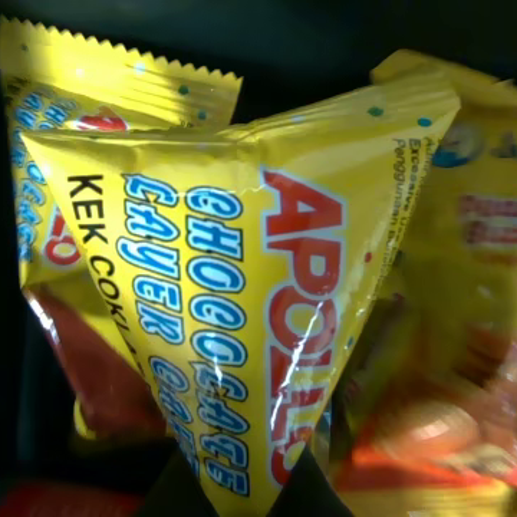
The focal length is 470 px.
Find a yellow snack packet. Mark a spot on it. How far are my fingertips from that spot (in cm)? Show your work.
Where the fingertips would meet: pixel (235, 424), depth ≈ 9.5 cm
Yellow snack packet: pixel (254, 210), depth ≈ 5.8 cm
Forward = object depth − fingertip depth = 5.8 − 9.5 = -3.7 cm
Right of the fingertips ≈ 0.3 cm
Down from the fingertips ≈ -4.0 cm
Straight-line distance = √(forward² + right² + down²) = √((-3.7)² + 0.3² + (-4.0)²) = 5.5 cm
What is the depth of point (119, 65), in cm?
9.1
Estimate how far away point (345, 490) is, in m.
0.110
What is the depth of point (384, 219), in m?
0.065
